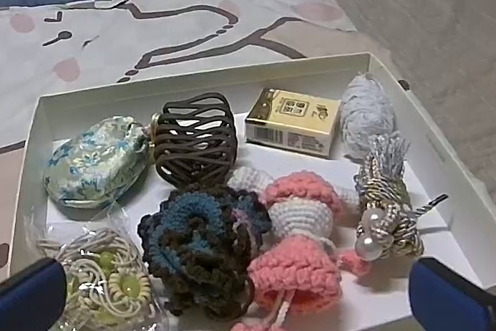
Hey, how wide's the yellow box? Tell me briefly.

Around 7.4 centimeters, I'd say.

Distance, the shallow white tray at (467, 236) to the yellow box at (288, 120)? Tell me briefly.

~17.8 centimeters

